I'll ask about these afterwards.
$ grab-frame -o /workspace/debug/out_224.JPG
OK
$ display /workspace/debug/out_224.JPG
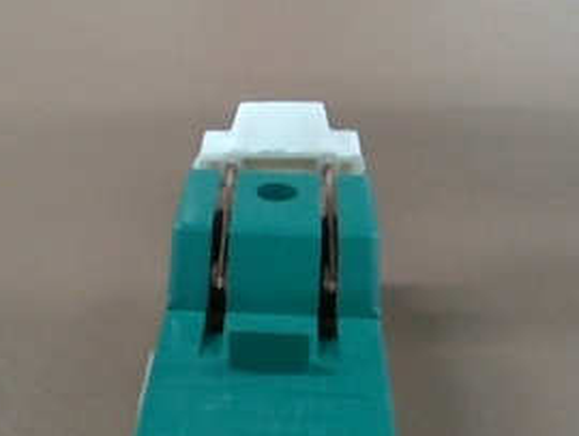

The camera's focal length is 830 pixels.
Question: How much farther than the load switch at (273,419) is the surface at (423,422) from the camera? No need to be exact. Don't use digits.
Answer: Five centimetres

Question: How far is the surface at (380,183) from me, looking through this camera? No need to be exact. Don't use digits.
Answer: Twenty-nine centimetres

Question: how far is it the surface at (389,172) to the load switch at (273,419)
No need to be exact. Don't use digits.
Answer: Seventeen centimetres

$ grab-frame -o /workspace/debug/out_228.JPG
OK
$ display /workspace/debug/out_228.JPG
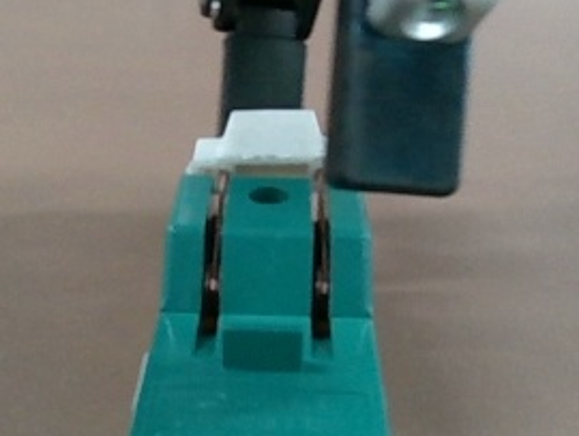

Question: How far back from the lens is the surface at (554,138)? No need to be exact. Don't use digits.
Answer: Thirty-five centimetres

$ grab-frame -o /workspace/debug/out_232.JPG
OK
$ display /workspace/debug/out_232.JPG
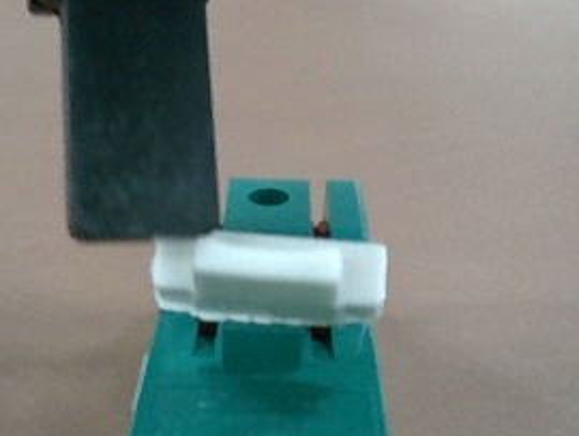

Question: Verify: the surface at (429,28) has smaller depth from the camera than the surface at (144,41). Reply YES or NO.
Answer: NO

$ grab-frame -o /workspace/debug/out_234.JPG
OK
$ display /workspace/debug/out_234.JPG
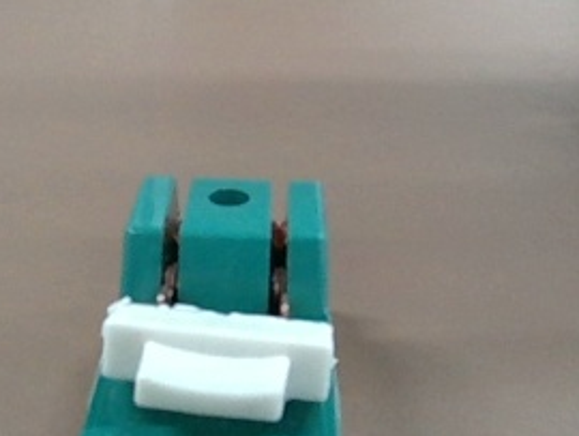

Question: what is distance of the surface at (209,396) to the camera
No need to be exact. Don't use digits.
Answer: Thirteen centimetres

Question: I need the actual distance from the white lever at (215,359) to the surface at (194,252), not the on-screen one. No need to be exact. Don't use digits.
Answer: Four centimetres

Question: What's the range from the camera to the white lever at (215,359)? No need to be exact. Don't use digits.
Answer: Fourteen centimetres

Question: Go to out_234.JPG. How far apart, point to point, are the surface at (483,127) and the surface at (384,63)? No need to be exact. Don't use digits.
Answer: Ten centimetres

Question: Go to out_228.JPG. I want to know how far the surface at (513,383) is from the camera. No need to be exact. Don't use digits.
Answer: Twenty centimetres

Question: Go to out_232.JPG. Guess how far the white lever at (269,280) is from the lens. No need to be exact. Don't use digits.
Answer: Thirteen centimetres

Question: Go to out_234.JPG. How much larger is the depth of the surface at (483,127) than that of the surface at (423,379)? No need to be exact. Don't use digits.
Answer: Sixteen centimetres

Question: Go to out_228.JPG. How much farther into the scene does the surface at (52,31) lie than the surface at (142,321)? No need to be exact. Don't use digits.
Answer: Twenty-six centimetres

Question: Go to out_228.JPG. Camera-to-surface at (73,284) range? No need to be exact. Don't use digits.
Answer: Twenty-four centimetres

